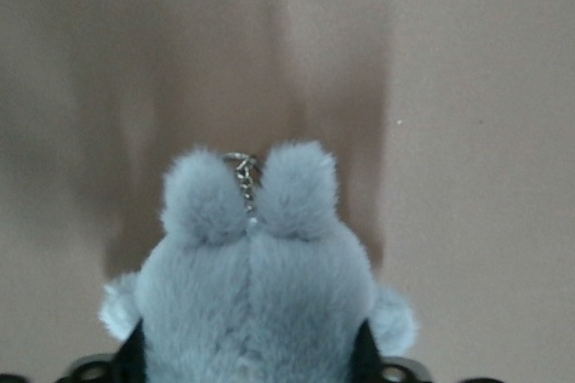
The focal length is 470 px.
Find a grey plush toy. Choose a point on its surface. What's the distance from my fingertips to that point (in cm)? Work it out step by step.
Where the fingertips would meet: at (255, 347), depth ≈ 16.4 cm
Grey plush toy: at (252, 297), depth ≈ 12.1 cm
Ahead = object depth - fingertip depth = 12.1 - 16.4 = -4.3 cm
Right of the fingertips ≈ 0.2 cm
Down from the fingertips ≈ -2.9 cm
Straight-line distance = √(ahead² + right² + down²) = √((-4.3)² + 0.2² + (-2.9)²) = 5.2 cm
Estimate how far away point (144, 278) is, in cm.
12.8
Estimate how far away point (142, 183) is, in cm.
15.5
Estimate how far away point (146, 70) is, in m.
0.142
